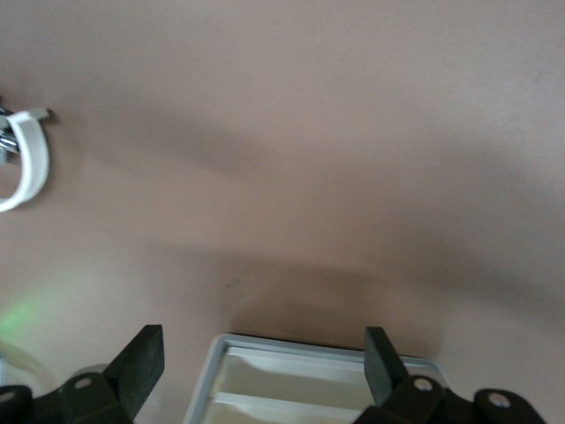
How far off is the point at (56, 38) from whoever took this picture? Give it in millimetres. Roughly 317mm from the viewpoint.
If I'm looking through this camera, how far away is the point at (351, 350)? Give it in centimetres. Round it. Somewhere near 44cm.
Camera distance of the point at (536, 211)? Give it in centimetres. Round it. 34cm.
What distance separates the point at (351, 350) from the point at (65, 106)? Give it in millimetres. I get 429mm.
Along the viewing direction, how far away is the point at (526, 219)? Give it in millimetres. 340mm.
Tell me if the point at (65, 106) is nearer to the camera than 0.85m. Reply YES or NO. YES
